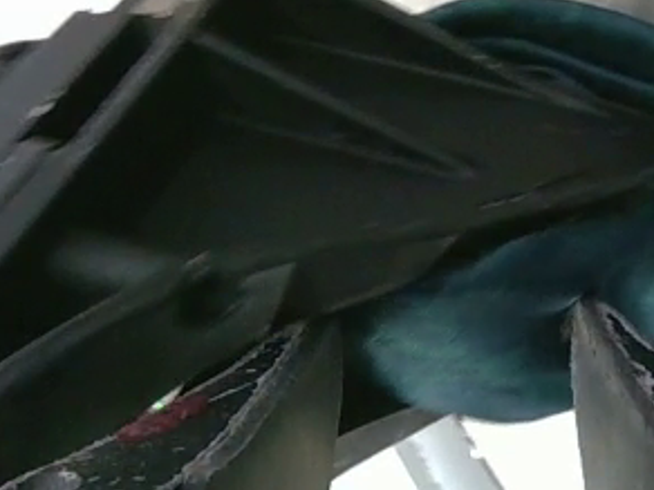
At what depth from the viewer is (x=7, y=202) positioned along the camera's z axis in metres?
0.12

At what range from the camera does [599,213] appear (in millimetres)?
135

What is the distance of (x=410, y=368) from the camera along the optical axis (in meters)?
0.14

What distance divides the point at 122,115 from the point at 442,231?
0.160 ft

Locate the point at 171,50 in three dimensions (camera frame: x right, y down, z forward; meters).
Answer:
(-0.023, -0.030, 0.138)

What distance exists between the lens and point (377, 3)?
0.487 ft

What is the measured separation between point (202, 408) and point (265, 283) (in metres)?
0.03

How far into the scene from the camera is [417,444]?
0.41 m

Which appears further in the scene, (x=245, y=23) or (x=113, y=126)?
(x=245, y=23)

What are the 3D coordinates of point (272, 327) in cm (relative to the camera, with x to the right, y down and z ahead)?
(-0.7, 1.2, 13.0)

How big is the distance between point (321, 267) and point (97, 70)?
0.05 m

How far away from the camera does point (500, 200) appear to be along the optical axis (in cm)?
13.1

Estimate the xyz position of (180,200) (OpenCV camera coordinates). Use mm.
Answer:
(-22, -7, 139)

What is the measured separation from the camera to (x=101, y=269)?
0.12 m

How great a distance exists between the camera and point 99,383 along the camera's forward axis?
117 mm

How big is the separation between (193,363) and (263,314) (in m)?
0.01

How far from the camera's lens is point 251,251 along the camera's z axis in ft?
0.41

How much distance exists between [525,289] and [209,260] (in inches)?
1.93

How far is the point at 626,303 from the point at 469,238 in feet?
0.10
